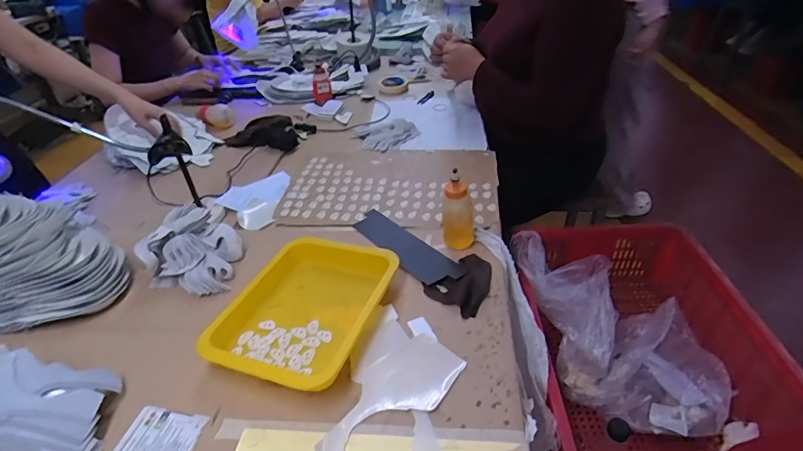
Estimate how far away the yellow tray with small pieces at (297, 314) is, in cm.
63.4
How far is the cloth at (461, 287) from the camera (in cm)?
68.6
